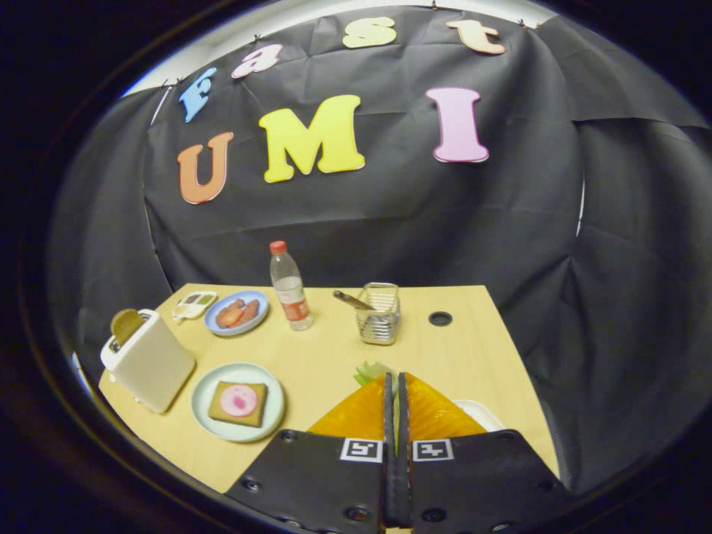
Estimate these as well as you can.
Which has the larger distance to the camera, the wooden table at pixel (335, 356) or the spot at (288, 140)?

The spot at (288, 140) is the more distant one.

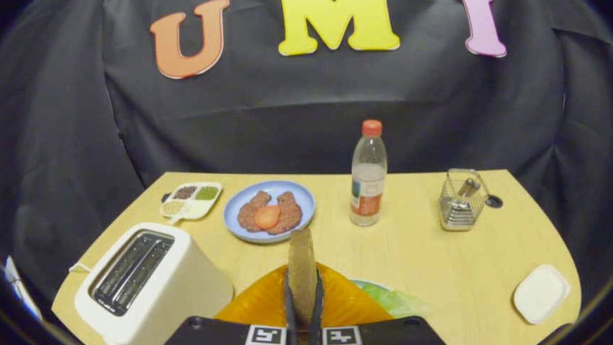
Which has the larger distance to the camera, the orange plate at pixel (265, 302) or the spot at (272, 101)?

The spot at (272, 101) is the more distant one.

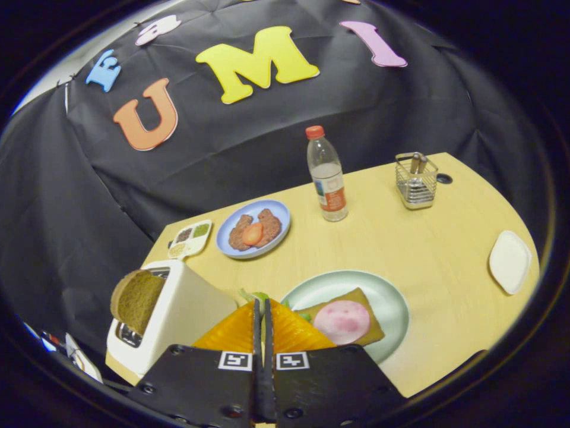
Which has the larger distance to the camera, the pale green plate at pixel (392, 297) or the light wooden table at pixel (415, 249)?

The light wooden table is the more distant one.

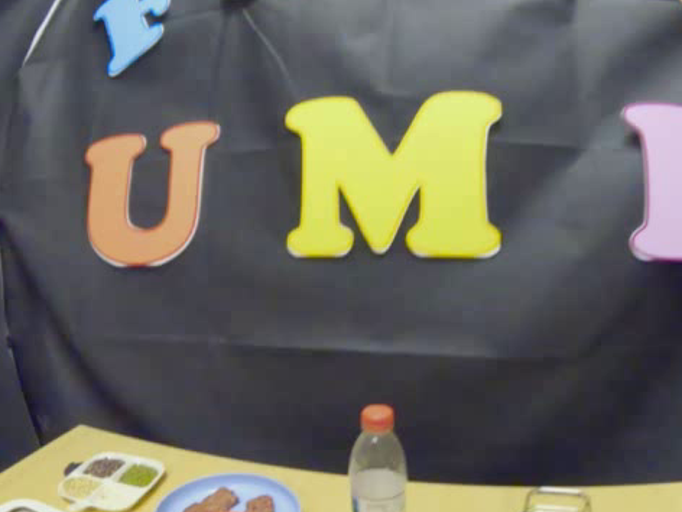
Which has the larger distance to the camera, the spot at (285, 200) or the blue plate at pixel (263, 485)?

The spot at (285, 200) is the more distant one.

